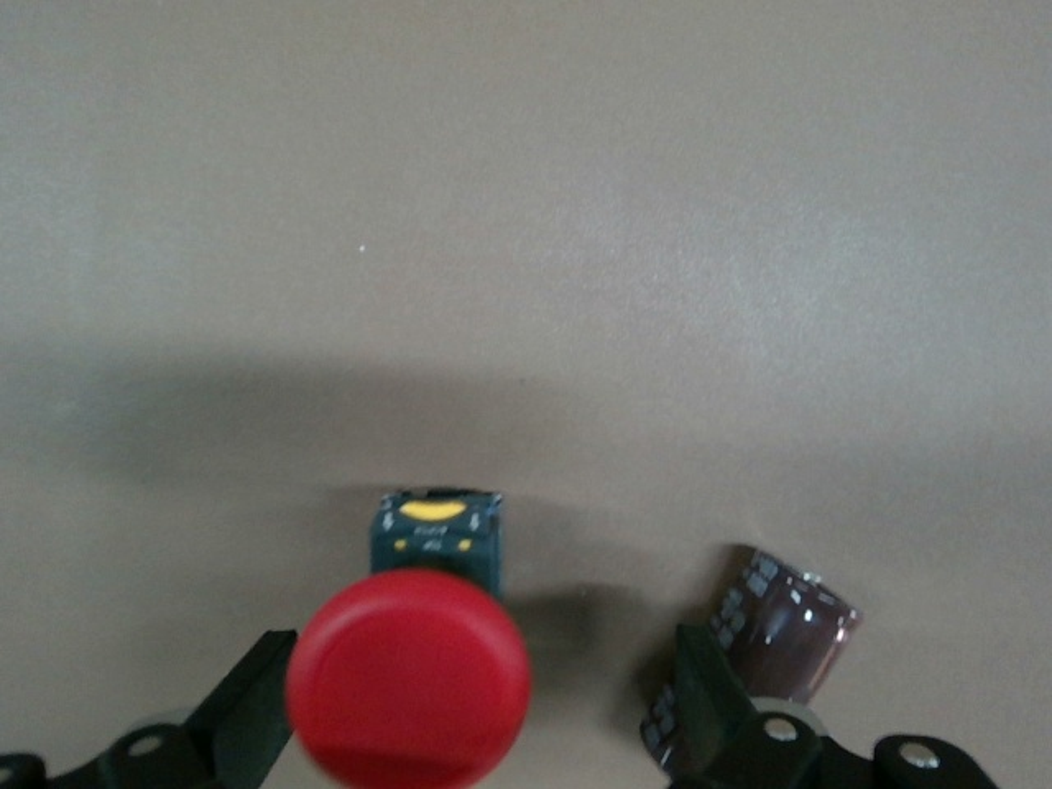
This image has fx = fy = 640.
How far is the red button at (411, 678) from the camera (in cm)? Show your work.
Real size ≈ 3.8 cm
Endpoints: (286, 678), (531, 678)
Apparent size = 531 - 286 = 245 px
Depth = focal length · real size / apparent size = 640 · 3.8 / 245 = 9.9 cm
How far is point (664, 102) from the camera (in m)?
0.166
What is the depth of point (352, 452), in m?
0.170
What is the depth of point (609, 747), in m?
0.182
